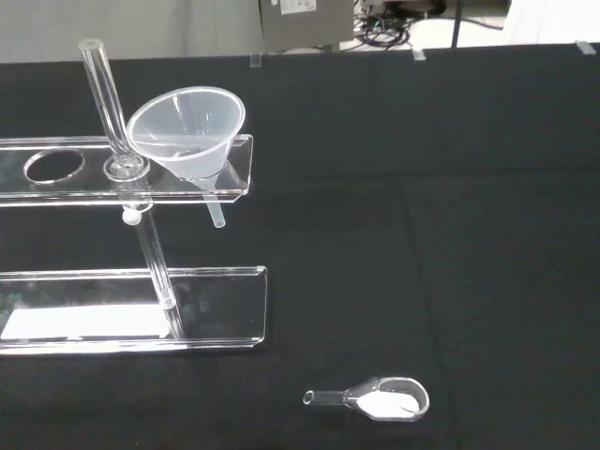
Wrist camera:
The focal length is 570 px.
The distance from the camera to the spot at pixel 60,256 is 25.1 in.
Straight-line distance, the spot at pixel 60,256 to the spot at pixel 15,334: 4.1 in.
The spot at pixel 15,334 is at a depth of 22.2 in.
From the viewpoint of this photo, the spot at pixel 513,412 is 19.6 in away.
The range from the camera to the spot at pixel 333,35 is 65.5 in.
